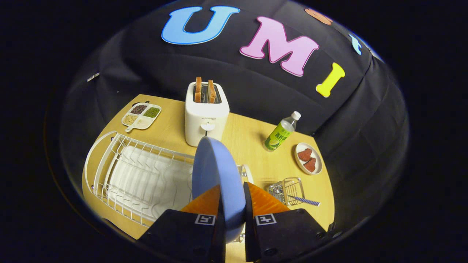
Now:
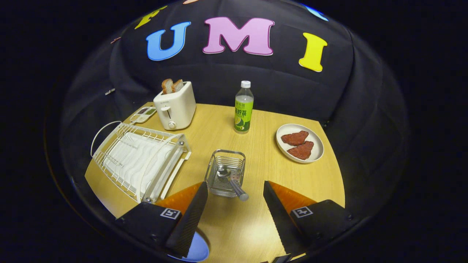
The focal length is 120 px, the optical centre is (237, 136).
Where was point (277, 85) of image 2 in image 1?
[290, 103]
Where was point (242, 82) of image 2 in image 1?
[295, 113]
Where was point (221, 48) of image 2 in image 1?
[261, 55]
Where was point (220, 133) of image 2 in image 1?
[254, 152]
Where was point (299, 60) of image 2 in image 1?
[317, 86]
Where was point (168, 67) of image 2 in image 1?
[183, 55]
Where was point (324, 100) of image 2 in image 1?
[318, 119]
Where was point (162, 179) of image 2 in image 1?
hidden
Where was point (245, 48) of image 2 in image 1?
[283, 63]
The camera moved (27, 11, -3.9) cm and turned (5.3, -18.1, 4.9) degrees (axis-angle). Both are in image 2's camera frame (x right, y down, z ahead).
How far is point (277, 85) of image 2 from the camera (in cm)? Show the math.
In image 1: (290, 103)
Lens distortion: too large to triangulate
Depth by eye: about 57.7 cm
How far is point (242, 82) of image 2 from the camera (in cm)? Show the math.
In image 1: (295, 113)
Lens distortion: too large to triangulate
Depth by eye: about 32.8 cm
